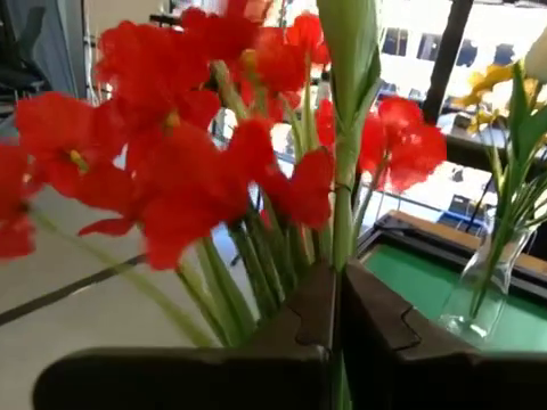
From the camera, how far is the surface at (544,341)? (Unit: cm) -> 39.8
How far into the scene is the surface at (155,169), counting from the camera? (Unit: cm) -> 11.1
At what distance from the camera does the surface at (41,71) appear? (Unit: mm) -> 3532
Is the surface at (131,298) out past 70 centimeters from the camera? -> yes
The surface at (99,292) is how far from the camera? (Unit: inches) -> 65.9
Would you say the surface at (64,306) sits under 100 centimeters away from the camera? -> no
